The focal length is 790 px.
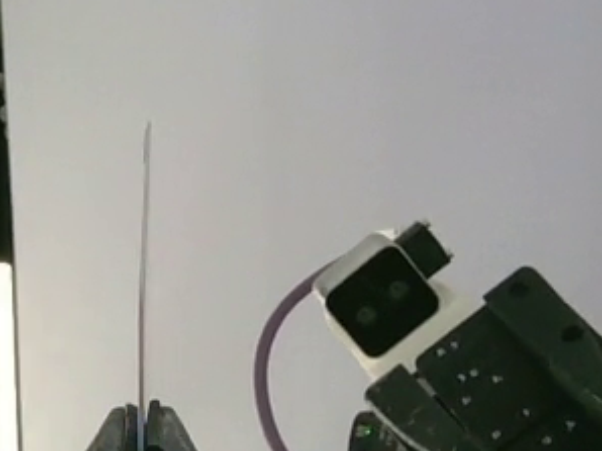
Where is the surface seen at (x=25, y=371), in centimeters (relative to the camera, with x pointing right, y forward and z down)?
(-34.7, 95.0, 18.2)

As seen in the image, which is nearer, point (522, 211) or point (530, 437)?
point (530, 437)

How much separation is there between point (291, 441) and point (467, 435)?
0.566 meters

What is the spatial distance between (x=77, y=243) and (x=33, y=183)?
0.099 meters

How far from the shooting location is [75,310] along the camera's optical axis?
3.061 feet

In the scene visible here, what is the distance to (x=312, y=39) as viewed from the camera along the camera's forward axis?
0.862 meters

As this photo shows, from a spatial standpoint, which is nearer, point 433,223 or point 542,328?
point 542,328

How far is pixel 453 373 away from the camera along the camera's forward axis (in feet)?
1.077

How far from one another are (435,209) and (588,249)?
143 millimetres

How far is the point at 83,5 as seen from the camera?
940mm

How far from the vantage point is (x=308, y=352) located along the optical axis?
33.07 inches

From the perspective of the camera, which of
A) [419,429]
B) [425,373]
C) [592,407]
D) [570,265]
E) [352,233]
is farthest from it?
[352,233]

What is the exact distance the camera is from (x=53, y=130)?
94.6 centimetres

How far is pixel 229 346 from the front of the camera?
2.866 ft

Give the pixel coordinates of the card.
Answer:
(142, 304)

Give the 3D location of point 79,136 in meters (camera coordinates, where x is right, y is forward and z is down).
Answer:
(-0.265, 0.936, -0.107)

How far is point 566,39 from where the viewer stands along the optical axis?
798 mm

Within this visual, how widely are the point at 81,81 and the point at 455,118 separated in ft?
1.409
